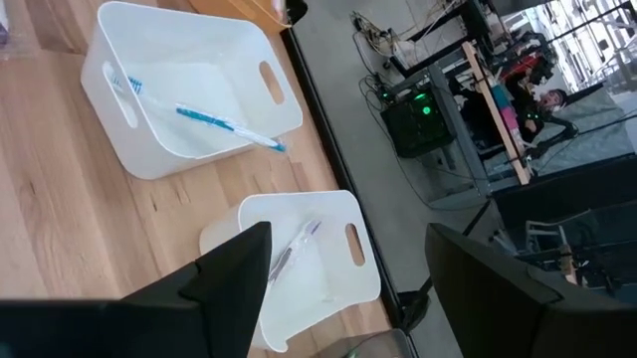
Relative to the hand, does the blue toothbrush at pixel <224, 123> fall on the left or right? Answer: left
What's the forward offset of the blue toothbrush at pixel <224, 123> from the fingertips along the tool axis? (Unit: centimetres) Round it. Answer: 25 centimetres
